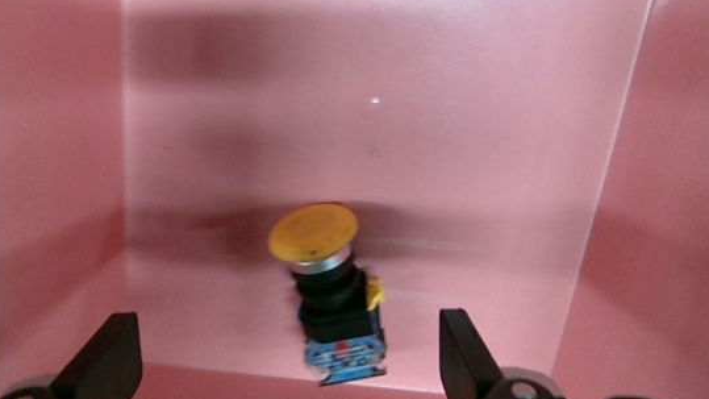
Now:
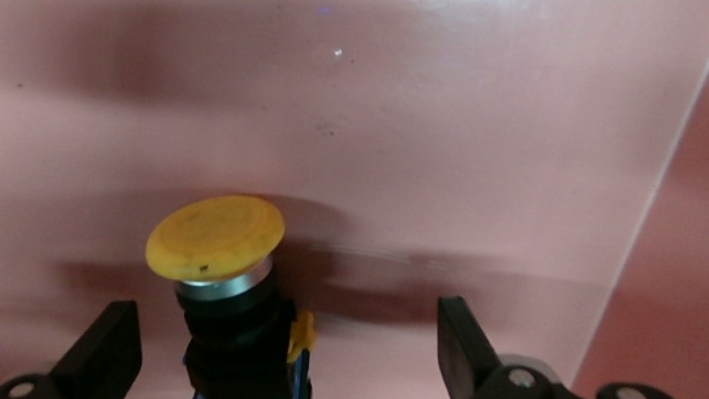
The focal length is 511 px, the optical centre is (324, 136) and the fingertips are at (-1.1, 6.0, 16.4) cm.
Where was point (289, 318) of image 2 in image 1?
[367, 282]
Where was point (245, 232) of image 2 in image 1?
[332, 228]
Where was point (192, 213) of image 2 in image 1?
[296, 219]
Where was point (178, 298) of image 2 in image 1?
[292, 273]
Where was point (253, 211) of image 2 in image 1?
[335, 214]
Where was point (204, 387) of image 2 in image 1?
[314, 333]
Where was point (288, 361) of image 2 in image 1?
[368, 310]
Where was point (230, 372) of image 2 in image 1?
[333, 318]
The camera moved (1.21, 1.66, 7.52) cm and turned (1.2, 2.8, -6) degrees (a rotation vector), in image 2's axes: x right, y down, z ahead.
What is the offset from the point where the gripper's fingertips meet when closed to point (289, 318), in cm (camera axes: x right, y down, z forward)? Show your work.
In image 1: (367, 282)
Lens distortion: small
Corrected for the turn = (367, 282) rotated by (-1.2, -2.8, 6) degrees = (326, 296)
Shift in x = 326 − 289 = 37 px
Pixels from centre = 326 − 324 = 2 px
Depth = (focal length × move right − pixels from centre × move ahead) / shift = (511 × 1.21 − 2 × 7.52) / 37 = (618.31 − 15.04) / 37 = 603.27 / 37 = 16.3 cm
Right of the camera = (x − centre x) × depth / focal length = (289 − 324) × 16.3 / 511 = -1.1 cm
Down from the camera = (y − centre y) × depth / focal length = (318 − 136) × 16.3 / 511 = 5.8 cm
From the fingertips = (right, down, depth) − fingertips = (-1.1, 5.8, 16.3) − (-1.1, 6.0, 16.4) = (0.0, -0.2, -0.1) cm
If I closed now, would that point be between the fingertips? yes
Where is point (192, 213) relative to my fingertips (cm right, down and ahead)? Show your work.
In image 1: (296, 219)
Lens distortion: small
Corrected for the turn = (296, 219) rotated by (-1.2, -2.8, 6) degrees = (262, 226)
Shift in x = 262 − 192 = 70 px
Pixels from centre = 262 − 324 = -62 px
Depth = (focal length × move right − pixels from centre × move ahead) / shift = (511 × 1.21 − (-62) × 7.52) / 70 = (618.31 − (-466.24)) / 70 = 1084.55 / 70 = 15.5 cm
Right of the camera = (x − centre x) × depth / focal length = (192 − 324) × 15.5 / 511 = -4.0 cm
Down from the camera = (y − centre y) × depth / focal length = (213 − 136) × 15.5 / 511 = 2.3 cm
From the fingertips = (right, down, depth) − fingertips = (-4.0, 2.3, 15.5) − (-1.1, 6.0, 16.4) = (-2.9, -3.7, -0.9) cm
If I closed now, would that point be between the fingertips? no
